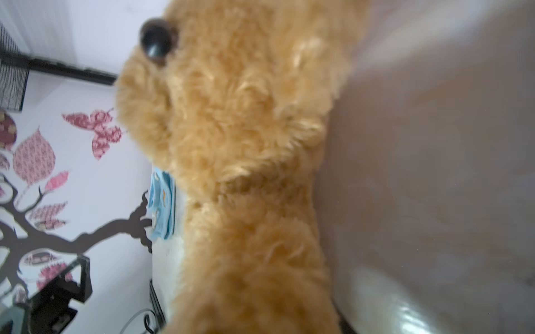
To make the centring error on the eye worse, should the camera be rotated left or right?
Right
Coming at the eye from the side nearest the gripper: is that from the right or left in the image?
Right
